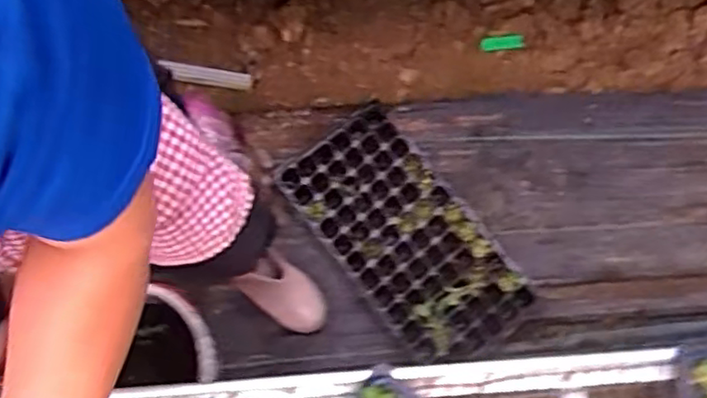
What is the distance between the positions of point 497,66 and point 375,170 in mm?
368

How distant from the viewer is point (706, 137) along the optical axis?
139.3 cm

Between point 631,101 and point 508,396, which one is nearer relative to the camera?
point 508,396

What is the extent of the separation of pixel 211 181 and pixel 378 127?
0.65 m

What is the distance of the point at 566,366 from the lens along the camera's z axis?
829 mm

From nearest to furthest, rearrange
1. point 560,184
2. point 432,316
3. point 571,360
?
point 571,360, point 432,316, point 560,184

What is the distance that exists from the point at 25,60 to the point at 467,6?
1.34 m

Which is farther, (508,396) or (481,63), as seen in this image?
(481,63)

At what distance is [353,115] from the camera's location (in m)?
1.34

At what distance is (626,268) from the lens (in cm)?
131.8

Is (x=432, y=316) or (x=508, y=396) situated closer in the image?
(x=508, y=396)

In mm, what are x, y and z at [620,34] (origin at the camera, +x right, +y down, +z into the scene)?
(585, -361, 1442)

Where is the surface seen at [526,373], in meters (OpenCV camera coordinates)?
(0.219, 0.221, 0.833)

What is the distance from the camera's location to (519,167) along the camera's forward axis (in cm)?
135.6

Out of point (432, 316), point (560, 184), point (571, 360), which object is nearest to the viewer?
point (571, 360)

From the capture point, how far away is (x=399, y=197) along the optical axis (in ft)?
4.22

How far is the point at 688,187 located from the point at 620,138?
0.17 m

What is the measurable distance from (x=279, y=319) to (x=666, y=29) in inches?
40.11

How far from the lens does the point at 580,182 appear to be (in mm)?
1365

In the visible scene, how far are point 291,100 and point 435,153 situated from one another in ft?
1.03

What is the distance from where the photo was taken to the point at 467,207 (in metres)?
1.28

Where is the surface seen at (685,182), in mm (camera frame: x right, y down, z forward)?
(697, -36, 1384)

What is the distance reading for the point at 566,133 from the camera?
137.3cm
